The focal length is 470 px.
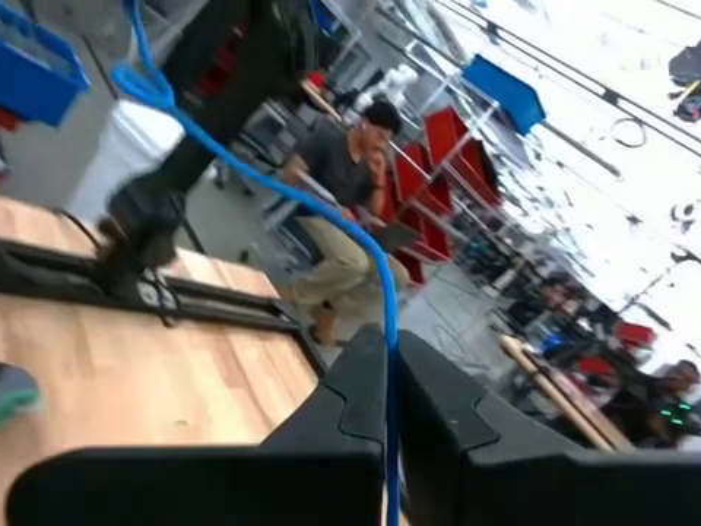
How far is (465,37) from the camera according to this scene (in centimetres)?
454.7

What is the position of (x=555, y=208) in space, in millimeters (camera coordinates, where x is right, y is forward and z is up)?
(1801, 4172, 481)

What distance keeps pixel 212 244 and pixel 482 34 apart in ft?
10.703

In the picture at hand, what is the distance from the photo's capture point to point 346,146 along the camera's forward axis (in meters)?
2.499

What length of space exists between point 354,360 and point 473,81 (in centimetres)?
344.7

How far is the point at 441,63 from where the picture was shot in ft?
15.318

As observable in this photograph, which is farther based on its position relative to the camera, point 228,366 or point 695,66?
point 695,66

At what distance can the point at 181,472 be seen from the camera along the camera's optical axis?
34mm

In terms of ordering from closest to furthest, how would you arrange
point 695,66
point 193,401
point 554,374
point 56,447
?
point 56,447 < point 193,401 < point 554,374 < point 695,66

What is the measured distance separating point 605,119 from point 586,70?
41.9 cm

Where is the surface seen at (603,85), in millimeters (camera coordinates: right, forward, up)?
(1944, 3639, 1363)

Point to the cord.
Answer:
[390, 316]

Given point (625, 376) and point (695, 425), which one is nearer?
point (695, 425)

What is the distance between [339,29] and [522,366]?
13.013 ft

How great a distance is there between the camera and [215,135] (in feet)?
1.770

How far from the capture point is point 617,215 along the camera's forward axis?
3.895 metres

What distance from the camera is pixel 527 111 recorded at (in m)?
3.097

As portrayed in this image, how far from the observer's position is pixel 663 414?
266.4 centimetres
